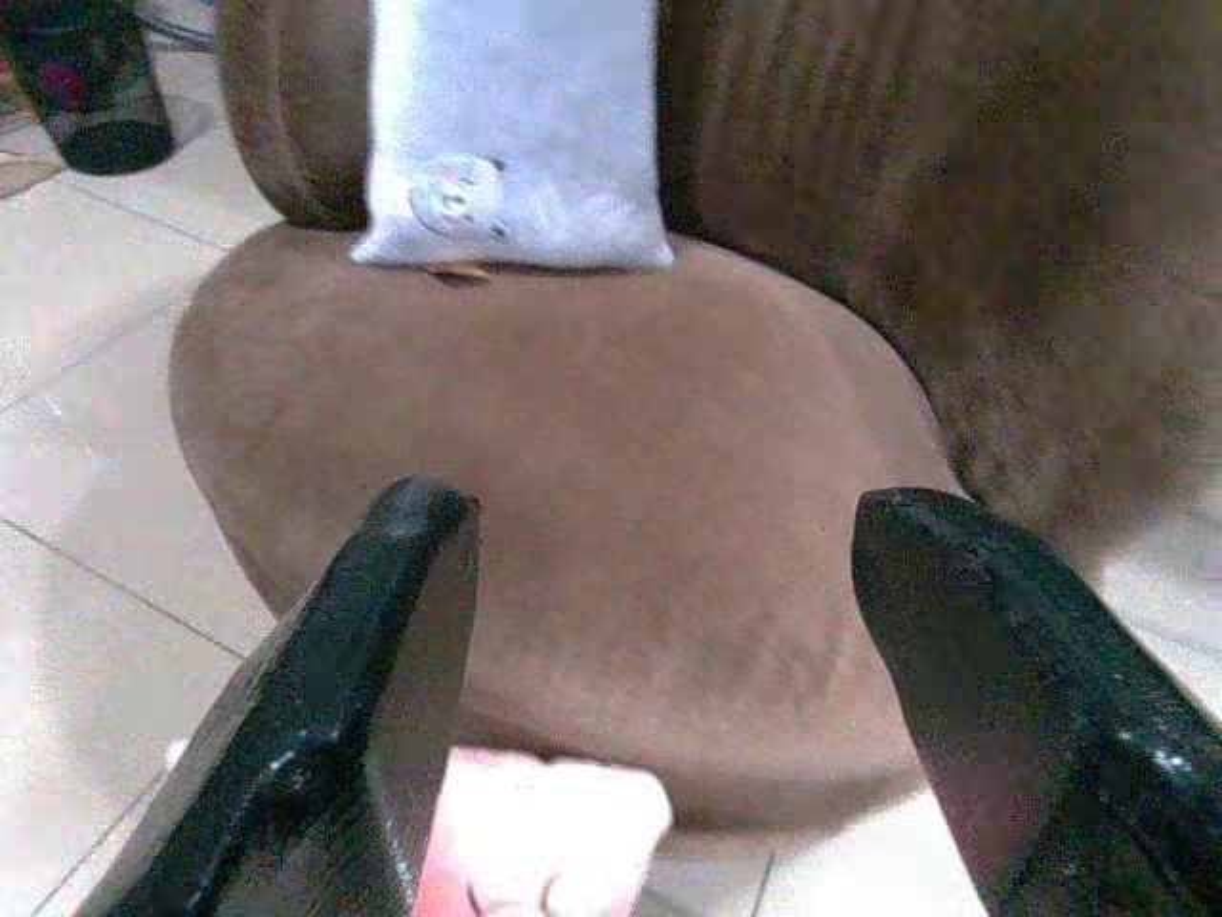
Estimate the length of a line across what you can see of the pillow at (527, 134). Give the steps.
Real size: about 23.5 cm
Opposite edges: (373, 134), (653, 134)
Apparent size = 653 - 373 = 280 px
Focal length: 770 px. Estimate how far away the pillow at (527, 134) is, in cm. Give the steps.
Distance = focal length * real size / apparent size = 770 * 23.5 / 280 = 64.6 cm
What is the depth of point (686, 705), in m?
0.461
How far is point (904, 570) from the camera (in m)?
0.090
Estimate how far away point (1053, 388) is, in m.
0.497
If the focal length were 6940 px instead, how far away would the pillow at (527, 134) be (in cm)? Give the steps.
Distance = focal length * real size / apparent size = 6940 * 23.5 / 280 = 582.5 cm
